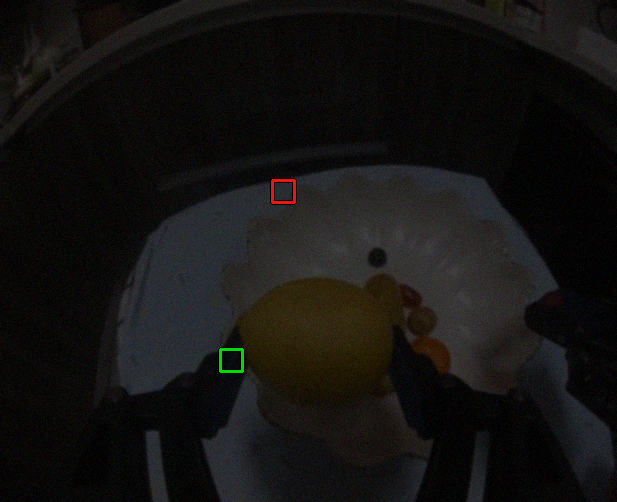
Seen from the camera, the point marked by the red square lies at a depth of 38.3 centimetres.
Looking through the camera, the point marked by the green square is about 8.1 centimetres away.
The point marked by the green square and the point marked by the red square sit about 32.7 centimetres from each other.
